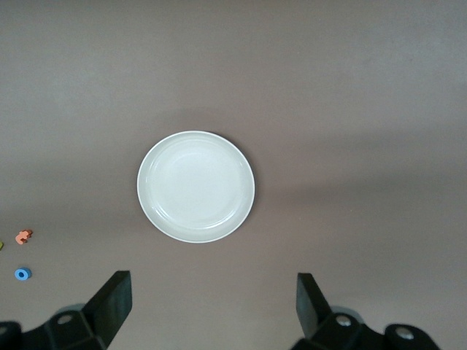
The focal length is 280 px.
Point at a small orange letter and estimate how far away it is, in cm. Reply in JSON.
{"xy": [24, 235], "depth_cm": 52.0}
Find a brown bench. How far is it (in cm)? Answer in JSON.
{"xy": [365, 110], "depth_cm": 46.5}
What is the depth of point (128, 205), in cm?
51.2
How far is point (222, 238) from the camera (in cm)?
52.6
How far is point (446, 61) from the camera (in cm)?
44.6
